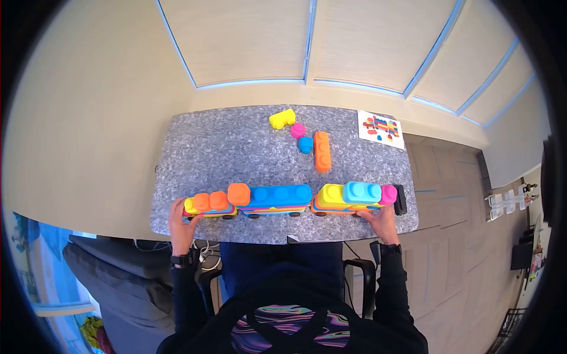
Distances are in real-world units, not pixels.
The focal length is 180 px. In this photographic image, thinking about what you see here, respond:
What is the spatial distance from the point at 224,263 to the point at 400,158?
30.65 inches

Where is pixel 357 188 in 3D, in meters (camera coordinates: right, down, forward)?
(0.164, 0.014, 0.359)

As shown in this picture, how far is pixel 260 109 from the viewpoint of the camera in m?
0.654

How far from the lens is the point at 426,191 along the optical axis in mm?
1312

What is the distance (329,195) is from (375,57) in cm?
118.5

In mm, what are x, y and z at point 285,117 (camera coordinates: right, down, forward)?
(21, -226, 607)

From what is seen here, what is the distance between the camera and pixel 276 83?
1.139 meters

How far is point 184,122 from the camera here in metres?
0.649

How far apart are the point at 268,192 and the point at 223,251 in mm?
373

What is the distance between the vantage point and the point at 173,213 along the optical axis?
449 millimetres

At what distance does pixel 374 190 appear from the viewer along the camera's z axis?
36.2 centimetres

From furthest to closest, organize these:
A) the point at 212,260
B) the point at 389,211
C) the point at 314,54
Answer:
the point at 212,260, the point at 314,54, the point at 389,211

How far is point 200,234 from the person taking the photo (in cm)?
52.7

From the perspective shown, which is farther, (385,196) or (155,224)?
(155,224)

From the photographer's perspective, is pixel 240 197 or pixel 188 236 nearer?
pixel 240 197

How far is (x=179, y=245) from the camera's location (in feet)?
1.368

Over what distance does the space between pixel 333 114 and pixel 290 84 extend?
672mm

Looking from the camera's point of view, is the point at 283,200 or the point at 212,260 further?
the point at 212,260

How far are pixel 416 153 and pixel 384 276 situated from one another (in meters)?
1.534

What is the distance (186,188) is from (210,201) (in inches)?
8.07

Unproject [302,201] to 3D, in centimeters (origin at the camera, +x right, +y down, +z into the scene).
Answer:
(5.1, 4.3, 39.4)

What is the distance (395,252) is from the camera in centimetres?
40.0

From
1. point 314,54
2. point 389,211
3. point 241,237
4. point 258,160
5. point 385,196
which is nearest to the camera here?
point 385,196
